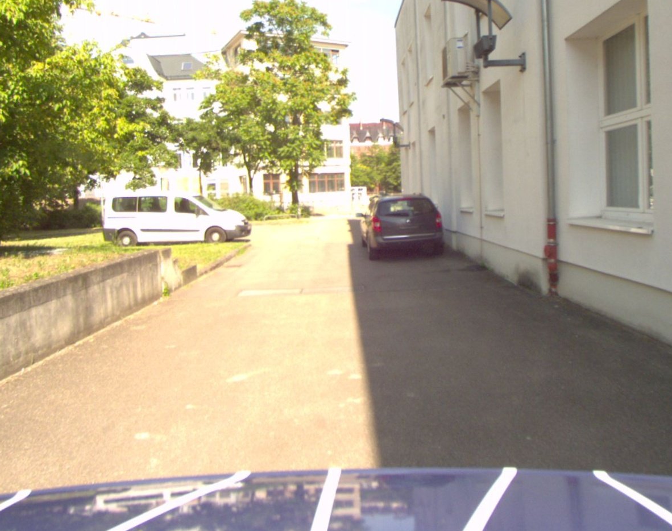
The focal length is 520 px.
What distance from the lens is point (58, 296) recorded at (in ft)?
18.0

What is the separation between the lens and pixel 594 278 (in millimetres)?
5880

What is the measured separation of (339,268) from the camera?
39.2ft

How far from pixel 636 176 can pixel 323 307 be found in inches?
177

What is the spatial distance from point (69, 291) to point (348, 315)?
3.51m

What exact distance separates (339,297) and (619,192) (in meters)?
4.40

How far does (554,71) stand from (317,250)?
31.5 feet

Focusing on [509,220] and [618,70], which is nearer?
[618,70]

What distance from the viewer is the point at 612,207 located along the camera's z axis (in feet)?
21.0

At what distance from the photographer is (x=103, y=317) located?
650 cm

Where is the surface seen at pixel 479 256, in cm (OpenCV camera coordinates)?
(287, -20, 1034)

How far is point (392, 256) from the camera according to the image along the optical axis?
1316cm

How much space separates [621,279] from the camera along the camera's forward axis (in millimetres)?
5312

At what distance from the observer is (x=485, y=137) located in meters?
9.48

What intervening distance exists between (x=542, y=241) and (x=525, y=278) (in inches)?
36.5

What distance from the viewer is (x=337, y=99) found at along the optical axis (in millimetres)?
34749

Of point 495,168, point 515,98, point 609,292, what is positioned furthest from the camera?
point 495,168

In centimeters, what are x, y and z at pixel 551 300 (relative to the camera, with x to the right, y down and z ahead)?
(296, 46, 718)

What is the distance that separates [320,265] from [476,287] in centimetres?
468

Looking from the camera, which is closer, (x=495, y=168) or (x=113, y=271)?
(x=113, y=271)

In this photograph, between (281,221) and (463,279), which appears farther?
(281,221)

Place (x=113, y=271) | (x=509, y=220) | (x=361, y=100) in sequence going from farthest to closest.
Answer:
(x=361, y=100)
(x=509, y=220)
(x=113, y=271)

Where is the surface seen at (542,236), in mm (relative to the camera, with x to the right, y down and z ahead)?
(2810, -415, 7015)
